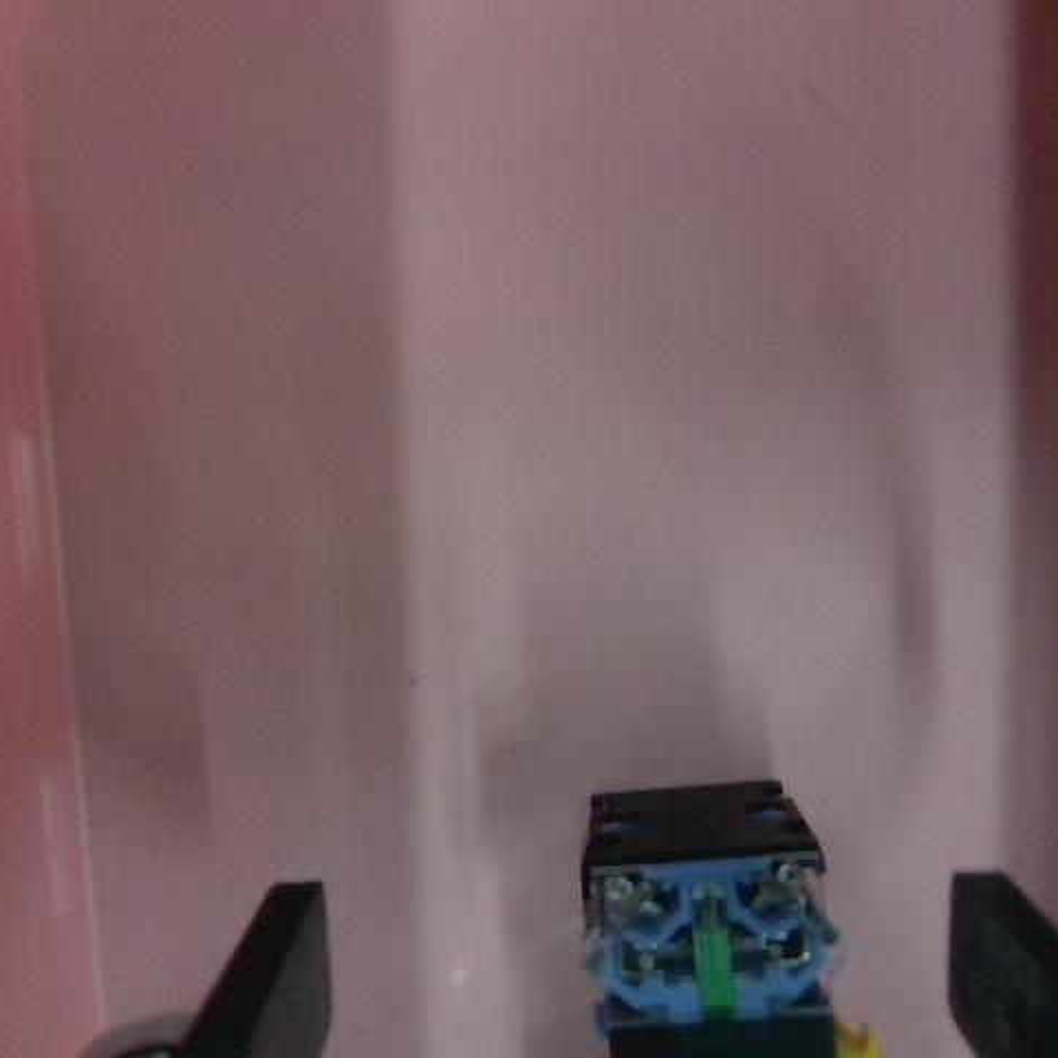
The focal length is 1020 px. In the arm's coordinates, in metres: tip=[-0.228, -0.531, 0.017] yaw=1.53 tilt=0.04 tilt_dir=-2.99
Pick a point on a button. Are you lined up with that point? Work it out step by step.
Button: at (704, 926)
Going straight down, the gripper lands at: (632, 901)
Offset right in the picture ≈ 0.010 m
Offset up in the picture ≈ 0.003 m
Picture right, in the arm's axes = (cos(yaw), sin(yaw)) = (cos(1.53), sin(1.53)) = (0.041, 0.999)
Picture up, in the arm's axes = (-sin(yaw), cos(yaw)) = (-0.999, 0.041)
Move = offset right · picture right + offset up · picture up = 0.010 · (0.041, 0.999) + 0.003 · (-0.999, 0.041) = (-0.003, 0.010) m
New position = tip + move = (-0.228, -0.531) + (-0.003, 0.010) = (-0.231, -0.521) m
Distance to move = √((-0.003)² + 0.010²) = 0.010 m
Lined up (within 0.02 m)? 0.010 < 0.02, so yes
